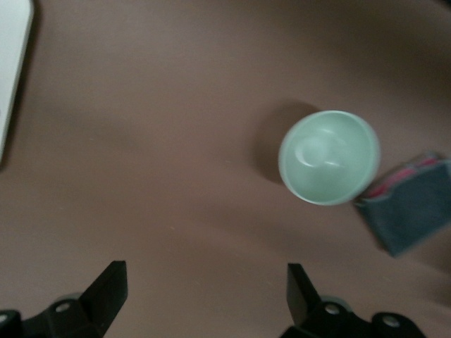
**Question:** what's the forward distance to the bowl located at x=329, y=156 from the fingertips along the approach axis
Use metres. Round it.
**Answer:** Roughly 0.22 metres.

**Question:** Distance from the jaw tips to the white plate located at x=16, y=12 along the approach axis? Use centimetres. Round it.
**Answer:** Roughly 20 centimetres.

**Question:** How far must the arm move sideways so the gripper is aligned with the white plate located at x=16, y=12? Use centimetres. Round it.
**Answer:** 24 centimetres to the left.

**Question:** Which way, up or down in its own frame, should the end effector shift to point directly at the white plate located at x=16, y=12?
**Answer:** Up.

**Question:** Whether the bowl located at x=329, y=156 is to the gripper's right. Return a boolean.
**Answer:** True

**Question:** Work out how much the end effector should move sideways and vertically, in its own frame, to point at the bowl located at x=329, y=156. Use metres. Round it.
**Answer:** 0.15 metres to the right / 0.05 metres up.

